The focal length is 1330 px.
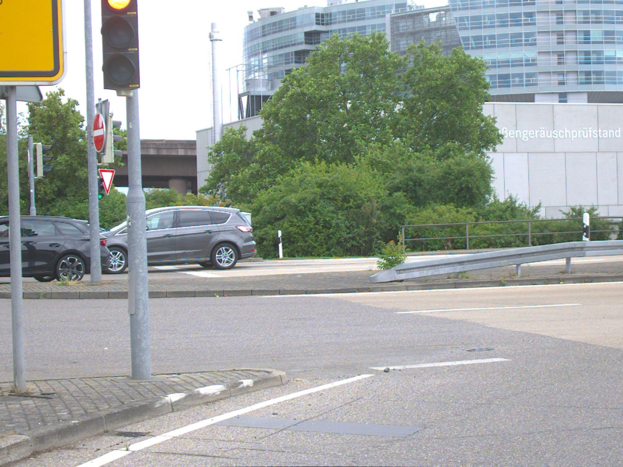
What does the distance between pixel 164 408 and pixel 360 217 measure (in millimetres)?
41881

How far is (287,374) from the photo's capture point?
474 inches

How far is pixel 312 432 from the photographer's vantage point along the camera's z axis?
29.6ft

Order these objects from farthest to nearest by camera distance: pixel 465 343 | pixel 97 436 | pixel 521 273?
pixel 521 273 > pixel 465 343 > pixel 97 436

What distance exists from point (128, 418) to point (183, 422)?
0.57 metres

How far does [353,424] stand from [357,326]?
817 cm

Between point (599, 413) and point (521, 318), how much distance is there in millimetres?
8586

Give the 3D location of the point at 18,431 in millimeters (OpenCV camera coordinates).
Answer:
(-1830, 1233, 8342)

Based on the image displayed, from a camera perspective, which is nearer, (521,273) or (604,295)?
(604,295)

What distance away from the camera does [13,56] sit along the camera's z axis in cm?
1014

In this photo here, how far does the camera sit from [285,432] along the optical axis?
9172mm

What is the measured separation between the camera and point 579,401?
34.9 ft

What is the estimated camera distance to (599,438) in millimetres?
8826

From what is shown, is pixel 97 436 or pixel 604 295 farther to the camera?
pixel 604 295

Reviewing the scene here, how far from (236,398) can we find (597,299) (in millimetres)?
12561

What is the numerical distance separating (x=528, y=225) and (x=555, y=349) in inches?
1459

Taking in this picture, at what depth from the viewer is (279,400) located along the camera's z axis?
425 inches

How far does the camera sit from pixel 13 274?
90.6ft

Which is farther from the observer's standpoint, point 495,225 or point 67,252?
point 495,225

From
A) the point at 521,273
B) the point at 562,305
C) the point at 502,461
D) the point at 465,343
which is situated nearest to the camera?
the point at 502,461

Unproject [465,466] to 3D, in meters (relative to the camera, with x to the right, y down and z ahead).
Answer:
(0.91, 1.37, 7.91)

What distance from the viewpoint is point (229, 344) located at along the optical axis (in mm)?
15567

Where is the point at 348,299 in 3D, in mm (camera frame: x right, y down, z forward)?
(620, 1108, 22388)
